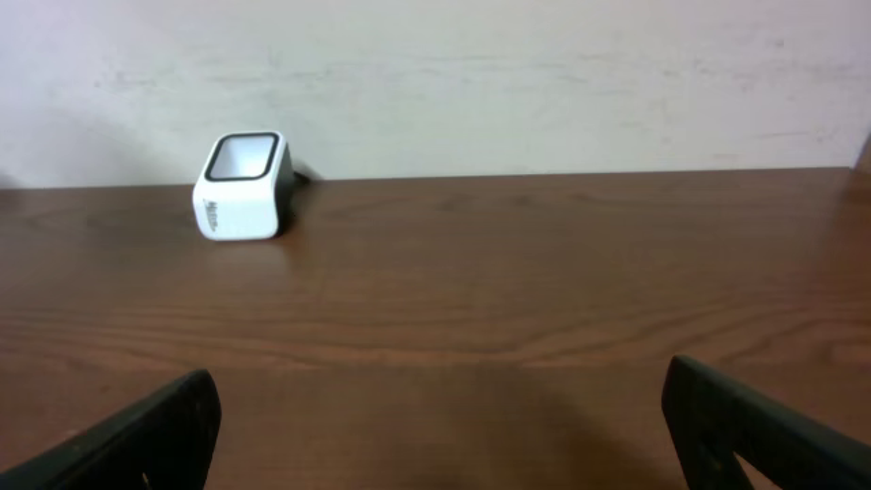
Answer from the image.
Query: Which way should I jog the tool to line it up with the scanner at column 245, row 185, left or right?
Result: left
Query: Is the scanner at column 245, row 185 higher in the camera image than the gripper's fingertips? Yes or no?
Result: yes
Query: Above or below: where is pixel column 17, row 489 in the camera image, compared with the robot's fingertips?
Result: below
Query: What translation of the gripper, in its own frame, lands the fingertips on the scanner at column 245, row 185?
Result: left: 19.4 cm, down: 6.4 cm, forward: 36.5 cm
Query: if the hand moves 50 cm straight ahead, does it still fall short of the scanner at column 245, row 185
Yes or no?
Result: no
